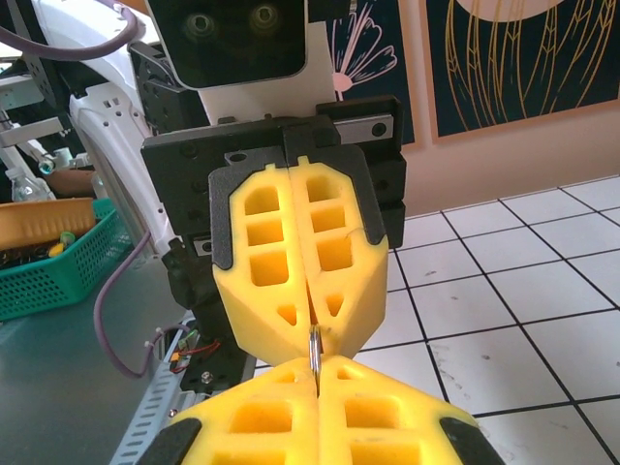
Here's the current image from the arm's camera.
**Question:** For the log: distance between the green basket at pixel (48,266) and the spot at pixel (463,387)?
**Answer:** About 64.2 cm

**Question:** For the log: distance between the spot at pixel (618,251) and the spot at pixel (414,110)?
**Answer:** About 37.6 cm

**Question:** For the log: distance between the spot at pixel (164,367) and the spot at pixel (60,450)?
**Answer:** About 13.0 cm

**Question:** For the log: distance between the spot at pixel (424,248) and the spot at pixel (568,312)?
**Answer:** About 21.6 cm

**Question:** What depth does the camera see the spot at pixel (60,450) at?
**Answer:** About 40.6 cm

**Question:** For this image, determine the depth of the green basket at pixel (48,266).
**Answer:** About 62.6 cm

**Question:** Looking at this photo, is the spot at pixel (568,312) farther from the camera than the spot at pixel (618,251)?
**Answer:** No

